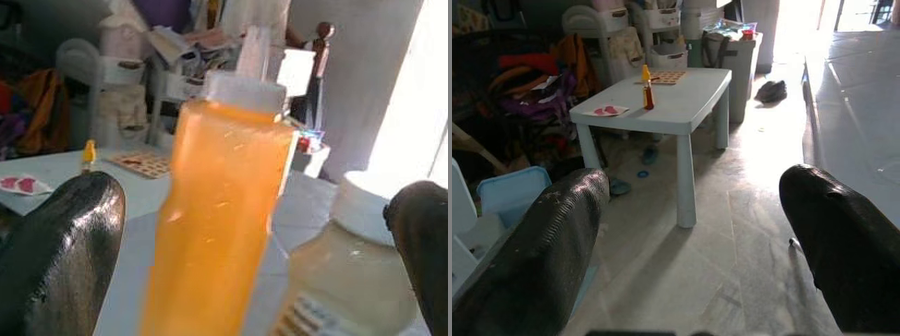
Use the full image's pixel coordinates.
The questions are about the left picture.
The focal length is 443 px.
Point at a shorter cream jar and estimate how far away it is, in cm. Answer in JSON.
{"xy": [333, 332], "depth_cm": 18.5}
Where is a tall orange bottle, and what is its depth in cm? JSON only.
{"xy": [208, 257], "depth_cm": 20.1}
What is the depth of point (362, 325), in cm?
17.7
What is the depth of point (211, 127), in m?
0.195
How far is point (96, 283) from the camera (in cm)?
8.0
